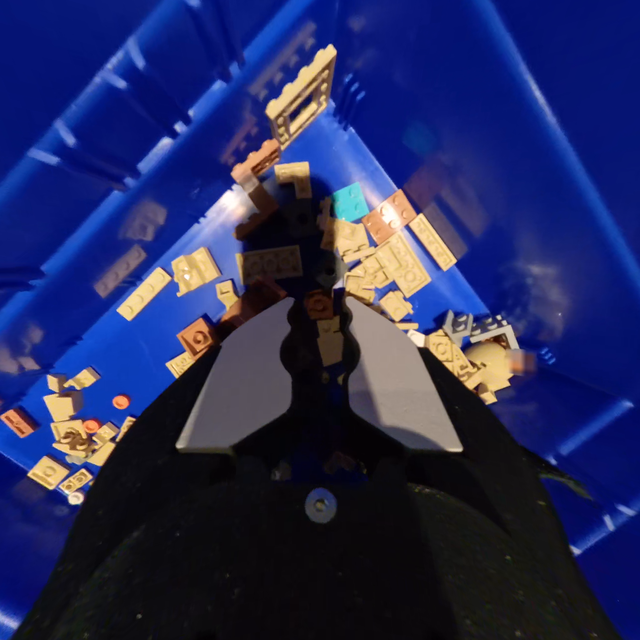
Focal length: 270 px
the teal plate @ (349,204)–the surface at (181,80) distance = 8.3 cm.
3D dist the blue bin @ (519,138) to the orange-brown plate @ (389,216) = 6.7 cm.
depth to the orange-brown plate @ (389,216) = 13.7 cm.
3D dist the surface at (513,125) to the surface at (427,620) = 10.7 cm.
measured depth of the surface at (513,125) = 7.2 cm.
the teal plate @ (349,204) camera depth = 13.5 cm.
